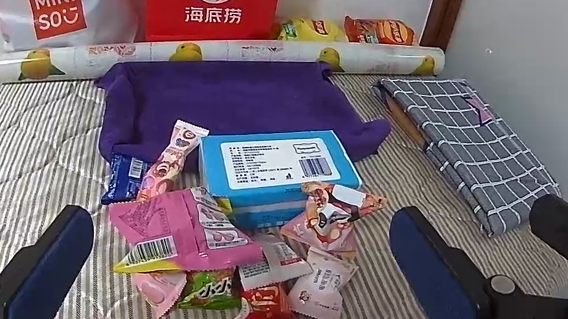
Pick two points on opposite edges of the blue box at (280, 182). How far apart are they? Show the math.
Physical size ≈ 9.7 cm
Endpoints: (278, 133), (282, 224)
Apparent size = √((282 − 278)² + (224 − 133)²) = 91 px
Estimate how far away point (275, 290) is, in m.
0.273
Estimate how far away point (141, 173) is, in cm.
36.2
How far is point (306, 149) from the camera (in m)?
0.375
